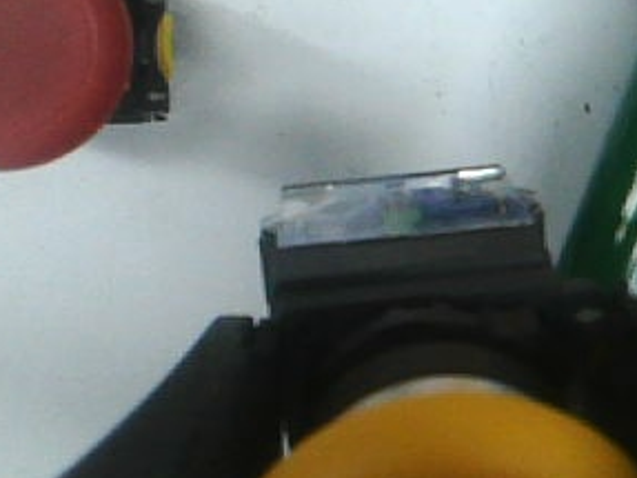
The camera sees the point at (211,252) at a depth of 250 millimetres.
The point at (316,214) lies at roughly 131 millimetres from the camera.
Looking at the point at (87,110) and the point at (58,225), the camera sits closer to the point at (87,110).
